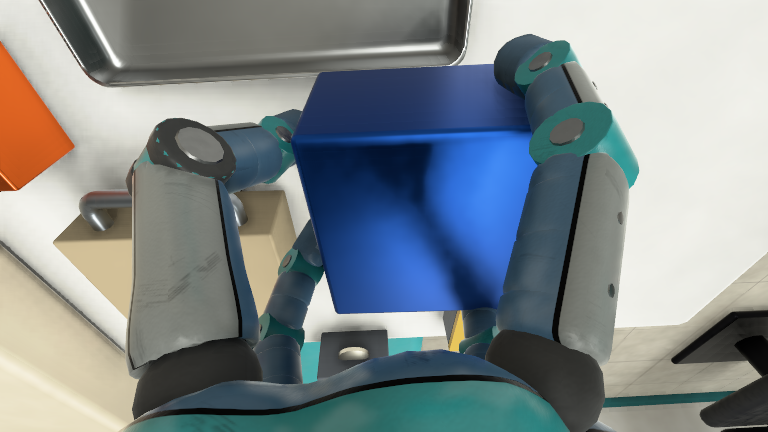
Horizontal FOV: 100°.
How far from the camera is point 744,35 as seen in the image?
19.2 cm

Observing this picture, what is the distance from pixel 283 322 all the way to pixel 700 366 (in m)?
3.90

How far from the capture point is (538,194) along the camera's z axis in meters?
0.06

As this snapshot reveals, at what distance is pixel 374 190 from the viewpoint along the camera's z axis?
89 mm

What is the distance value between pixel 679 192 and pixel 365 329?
335 mm

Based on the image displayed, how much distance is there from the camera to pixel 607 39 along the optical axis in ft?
0.62

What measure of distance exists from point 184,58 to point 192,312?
19.2 centimetres

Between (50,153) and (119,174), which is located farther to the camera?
(119,174)

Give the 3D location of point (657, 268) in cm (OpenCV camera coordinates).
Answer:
(28.7, 5.5, 34.0)

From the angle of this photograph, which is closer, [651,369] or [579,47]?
[579,47]

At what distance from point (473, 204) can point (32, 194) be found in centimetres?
32.4

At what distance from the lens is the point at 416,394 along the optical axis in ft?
0.10

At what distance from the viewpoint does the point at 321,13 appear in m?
0.17

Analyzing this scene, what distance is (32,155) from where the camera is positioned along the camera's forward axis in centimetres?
18.9

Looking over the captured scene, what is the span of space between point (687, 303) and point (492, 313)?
422 mm

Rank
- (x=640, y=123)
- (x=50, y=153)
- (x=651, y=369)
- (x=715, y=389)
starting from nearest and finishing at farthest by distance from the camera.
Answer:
(x=50, y=153) < (x=640, y=123) < (x=651, y=369) < (x=715, y=389)

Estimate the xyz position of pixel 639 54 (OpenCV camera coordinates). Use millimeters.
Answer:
(155, -98, 196)

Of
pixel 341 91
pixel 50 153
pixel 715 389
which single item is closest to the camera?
pixel 341 91

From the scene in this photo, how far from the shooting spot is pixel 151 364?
0.144 ft

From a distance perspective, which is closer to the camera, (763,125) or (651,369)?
(763,125)

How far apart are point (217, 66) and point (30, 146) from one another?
11.9 cm

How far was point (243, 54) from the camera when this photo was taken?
183 mm

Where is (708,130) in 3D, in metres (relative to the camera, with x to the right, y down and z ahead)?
(0.234, -0.062, 0.233)
